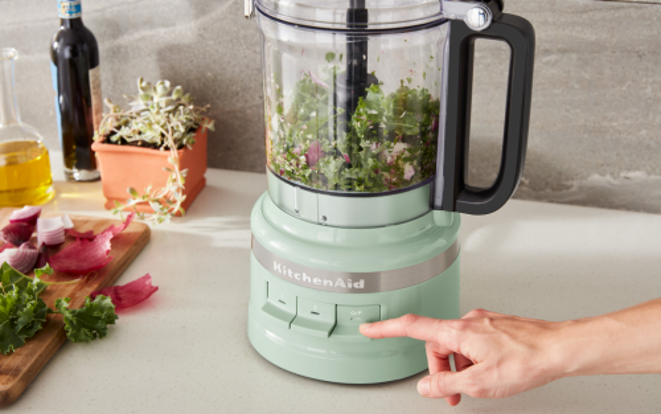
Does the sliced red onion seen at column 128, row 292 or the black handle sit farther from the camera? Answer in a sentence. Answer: The more distant is the sliced red onion.
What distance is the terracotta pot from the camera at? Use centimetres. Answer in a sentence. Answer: I'd say 115.5 cm.
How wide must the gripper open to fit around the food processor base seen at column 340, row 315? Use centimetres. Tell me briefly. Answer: Looks like 17.1 cm.
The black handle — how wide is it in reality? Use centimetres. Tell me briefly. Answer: About 6.6 cm across.
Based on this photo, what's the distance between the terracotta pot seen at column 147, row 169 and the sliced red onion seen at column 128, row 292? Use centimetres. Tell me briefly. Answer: Roughly 19.3 cm in a straight line.
